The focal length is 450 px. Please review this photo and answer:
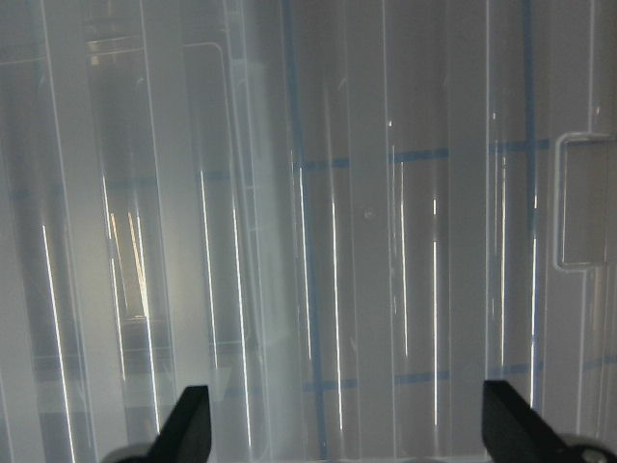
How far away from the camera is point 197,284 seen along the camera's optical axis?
477 millimetres

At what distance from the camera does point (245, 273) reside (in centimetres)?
47.5

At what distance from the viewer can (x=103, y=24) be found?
1.440 ft

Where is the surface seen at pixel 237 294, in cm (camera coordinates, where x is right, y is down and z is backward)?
(-7.8, 6.7, -47.9)

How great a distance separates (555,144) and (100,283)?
0.495 m

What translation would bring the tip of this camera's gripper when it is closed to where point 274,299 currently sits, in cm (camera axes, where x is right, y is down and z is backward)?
(-5.1, 1.5, -31.9)

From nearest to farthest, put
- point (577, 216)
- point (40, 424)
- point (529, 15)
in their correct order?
point (529, 15) < point (577, 216) < point (40, 424)

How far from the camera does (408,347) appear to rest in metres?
0.487

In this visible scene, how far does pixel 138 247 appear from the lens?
47.1cm

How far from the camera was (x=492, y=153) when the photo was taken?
458mm

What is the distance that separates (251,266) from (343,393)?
0.570 feet

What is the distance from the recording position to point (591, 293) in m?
0.479

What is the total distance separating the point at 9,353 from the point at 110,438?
145mm

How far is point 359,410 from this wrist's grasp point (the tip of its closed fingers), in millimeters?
368

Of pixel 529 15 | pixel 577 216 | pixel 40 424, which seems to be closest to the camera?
pixel 529 15

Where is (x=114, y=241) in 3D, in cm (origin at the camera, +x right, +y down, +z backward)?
(-20.6, 1.1, -47.1)

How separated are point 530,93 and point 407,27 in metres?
0.141

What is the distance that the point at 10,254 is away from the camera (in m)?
0.473

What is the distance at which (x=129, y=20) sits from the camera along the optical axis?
0.438 meters

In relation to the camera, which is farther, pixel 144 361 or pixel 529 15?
pixel 144 361

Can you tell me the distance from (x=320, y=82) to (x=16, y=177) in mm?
327

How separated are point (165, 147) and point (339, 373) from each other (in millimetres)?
303

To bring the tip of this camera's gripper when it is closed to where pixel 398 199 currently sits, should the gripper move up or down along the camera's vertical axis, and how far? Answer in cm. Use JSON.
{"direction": "up", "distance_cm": 9.1}

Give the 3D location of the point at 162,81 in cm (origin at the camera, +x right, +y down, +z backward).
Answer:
(-14.8, -15.0, -44.7)

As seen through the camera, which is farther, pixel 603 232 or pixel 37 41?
pixel 603 232

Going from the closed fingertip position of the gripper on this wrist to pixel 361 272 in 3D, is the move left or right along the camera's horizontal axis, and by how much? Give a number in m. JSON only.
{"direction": "right", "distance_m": 0.042}

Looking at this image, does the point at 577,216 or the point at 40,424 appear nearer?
the point at 577,216
